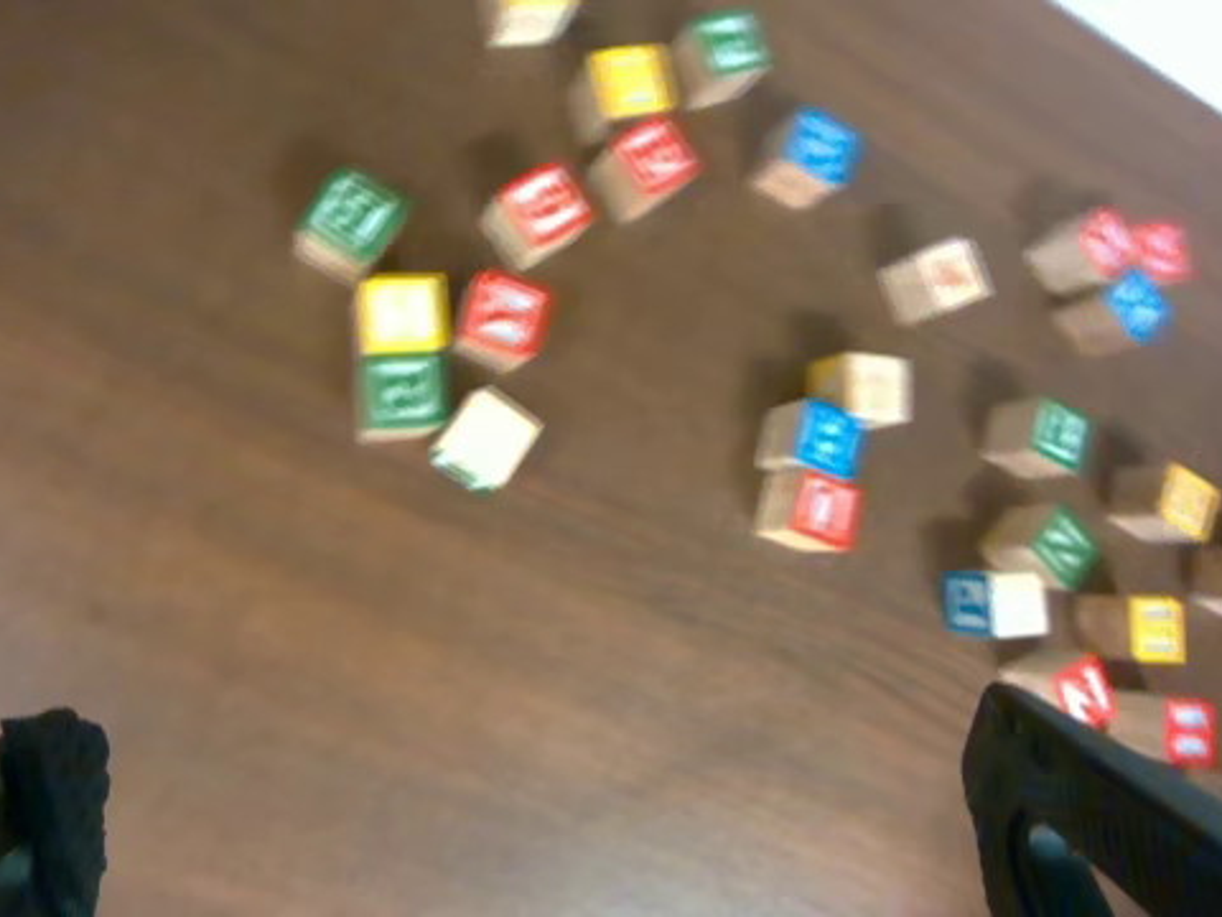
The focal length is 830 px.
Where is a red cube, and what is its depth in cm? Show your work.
Position in the image: (505, 304)
Endpoints: (486, 364), (520, 279)
Size in the image = √((520 - 486)² + (364 - 279)²) = 92 px
Real size ≈ 3.8 cm
Depth = focal length · real size / size in the image = 830 · 3.8 / 92 = 34.3 cm
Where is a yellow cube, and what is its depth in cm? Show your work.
Position in the image: (398, 296)
Endpoints: (357, 316), (446, 312)
Size in the image = √((446 - 357)² + (316 - 312)²) = 89 px
Real size ≈ 3.5 cm
Depth = focal length · real size / size in the image = 830 · 3.5 / 89 = 32.6 cm
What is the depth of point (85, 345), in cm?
32.8
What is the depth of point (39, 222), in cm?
32.9
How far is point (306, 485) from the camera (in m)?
0.34
